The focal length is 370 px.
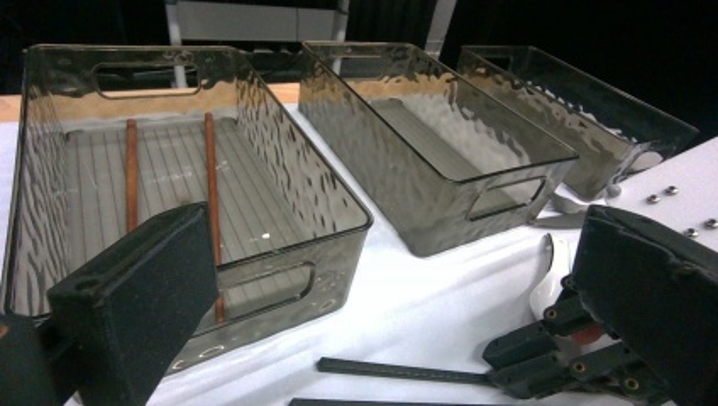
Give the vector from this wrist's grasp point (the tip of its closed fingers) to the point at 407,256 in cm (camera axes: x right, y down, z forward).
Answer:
(2.8, 3.5, 17.6)

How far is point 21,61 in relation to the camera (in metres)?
1.398

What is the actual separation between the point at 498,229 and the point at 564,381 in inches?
5.93

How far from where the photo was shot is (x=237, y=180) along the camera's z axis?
31.6 centimetres

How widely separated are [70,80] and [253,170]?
0.164 m

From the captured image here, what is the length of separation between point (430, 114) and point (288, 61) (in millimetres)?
1845

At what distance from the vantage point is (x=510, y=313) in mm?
264

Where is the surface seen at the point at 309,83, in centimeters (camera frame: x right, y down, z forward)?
(-5.3, -12.9, 39.7)

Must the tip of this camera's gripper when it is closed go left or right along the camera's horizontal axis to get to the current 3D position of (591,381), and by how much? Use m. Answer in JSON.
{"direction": "right", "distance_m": 0.108}

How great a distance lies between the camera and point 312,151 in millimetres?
245

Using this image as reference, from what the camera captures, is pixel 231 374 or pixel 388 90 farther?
pixel 388 90

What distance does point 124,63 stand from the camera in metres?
0.311

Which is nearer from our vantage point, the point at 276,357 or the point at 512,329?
the point at 276,357

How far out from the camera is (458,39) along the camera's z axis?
1.502 m

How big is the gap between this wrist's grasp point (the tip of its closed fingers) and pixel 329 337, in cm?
13.7

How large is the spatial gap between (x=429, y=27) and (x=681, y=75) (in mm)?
1801

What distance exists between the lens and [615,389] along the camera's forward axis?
17.8 cm

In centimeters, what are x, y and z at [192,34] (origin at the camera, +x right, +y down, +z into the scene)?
(-68.2, -69.5, 150.1)

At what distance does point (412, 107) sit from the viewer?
1.594 ft

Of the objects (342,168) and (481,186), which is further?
(342,168)

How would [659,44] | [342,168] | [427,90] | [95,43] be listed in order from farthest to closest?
[95,43]
[659,44]
[427,90]
[342,168]

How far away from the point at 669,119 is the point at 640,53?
81.2 centimetres

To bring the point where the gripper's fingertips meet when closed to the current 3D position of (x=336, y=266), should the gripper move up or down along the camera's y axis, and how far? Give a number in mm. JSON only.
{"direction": "down", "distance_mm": 28}

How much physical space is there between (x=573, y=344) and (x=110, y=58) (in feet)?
1.300

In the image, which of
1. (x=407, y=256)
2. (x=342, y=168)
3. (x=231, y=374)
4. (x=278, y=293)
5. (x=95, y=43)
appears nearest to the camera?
(x=231, y=374)

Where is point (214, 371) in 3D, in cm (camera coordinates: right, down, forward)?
(-7.7, 9.0, 19.5)

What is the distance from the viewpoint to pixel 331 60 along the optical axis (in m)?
0.425
